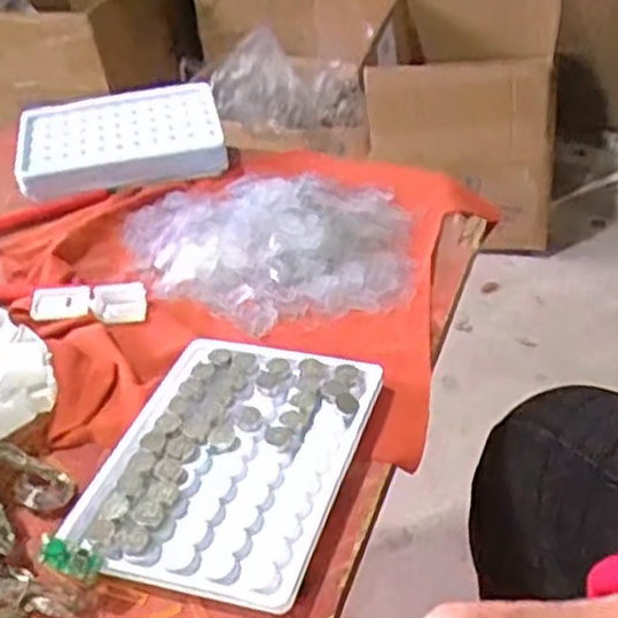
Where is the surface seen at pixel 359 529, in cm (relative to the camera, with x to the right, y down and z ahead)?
(2.0, 8.7, 32.8)

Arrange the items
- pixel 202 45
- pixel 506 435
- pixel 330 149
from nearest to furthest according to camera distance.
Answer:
pixel 506 435 → pixel 330 149 → pixel 202 45

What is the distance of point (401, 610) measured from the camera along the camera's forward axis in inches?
35.09

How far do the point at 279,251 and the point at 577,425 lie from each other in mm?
187

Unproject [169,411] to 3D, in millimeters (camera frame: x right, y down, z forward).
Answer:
(-60, 44, 366)

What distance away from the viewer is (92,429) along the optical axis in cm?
38.1

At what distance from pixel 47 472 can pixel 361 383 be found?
0.139m

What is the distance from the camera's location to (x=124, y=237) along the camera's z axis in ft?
1.711

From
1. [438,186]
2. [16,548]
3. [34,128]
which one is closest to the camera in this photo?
[16,548]

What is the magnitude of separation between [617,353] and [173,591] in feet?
3.081

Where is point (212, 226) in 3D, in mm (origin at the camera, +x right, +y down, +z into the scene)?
(-56, -48, 501)

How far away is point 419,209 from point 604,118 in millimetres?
1350

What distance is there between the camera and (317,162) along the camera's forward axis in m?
0.570

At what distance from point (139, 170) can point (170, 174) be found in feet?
0.065

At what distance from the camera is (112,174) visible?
22.30 inches

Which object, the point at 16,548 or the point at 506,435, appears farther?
the point at 506,435

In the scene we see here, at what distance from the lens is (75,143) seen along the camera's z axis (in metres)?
0.584

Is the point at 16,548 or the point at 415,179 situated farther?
the point at 415,179

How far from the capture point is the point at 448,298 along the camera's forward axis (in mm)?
451

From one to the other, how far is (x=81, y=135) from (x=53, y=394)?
10.03 inches

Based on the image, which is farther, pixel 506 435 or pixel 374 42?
pixel 374 42

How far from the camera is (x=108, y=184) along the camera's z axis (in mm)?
570

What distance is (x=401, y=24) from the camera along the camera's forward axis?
1.642 meters
